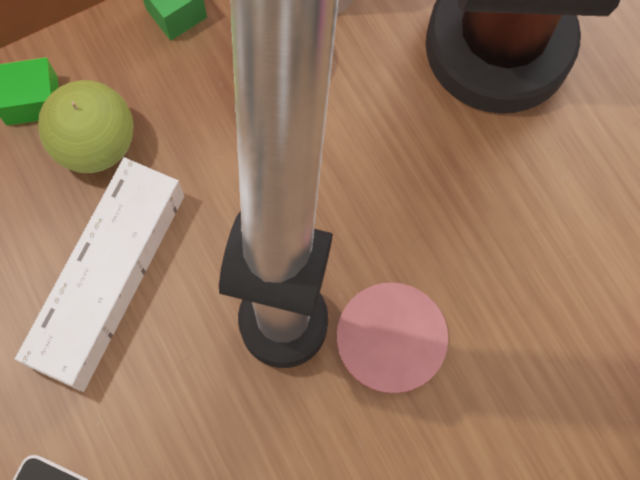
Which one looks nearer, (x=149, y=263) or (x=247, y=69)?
(x=247, y=69)

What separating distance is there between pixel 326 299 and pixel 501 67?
0.800 ft

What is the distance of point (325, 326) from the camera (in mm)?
713

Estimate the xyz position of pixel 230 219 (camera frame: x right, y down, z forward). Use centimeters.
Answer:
(-7.5, -1.7, 77.1)

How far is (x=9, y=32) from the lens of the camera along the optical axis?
93.4cm

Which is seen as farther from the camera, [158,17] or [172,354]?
[158,17]

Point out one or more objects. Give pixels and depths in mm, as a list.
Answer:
- block (25,89): 766 mm

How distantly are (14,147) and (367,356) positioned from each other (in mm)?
347

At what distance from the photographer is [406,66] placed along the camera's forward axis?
814mm

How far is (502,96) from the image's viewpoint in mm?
771

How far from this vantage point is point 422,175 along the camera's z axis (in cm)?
78.5

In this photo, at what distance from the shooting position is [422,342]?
73.9cm

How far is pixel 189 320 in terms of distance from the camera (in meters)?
0.746

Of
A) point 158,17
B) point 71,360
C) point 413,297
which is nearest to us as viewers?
point 71,360

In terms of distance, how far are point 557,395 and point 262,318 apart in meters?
0.255

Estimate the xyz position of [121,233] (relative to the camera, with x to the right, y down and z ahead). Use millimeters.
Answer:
(-156, -5, 725)

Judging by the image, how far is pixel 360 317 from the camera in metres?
0.744

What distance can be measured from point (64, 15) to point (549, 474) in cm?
65.0
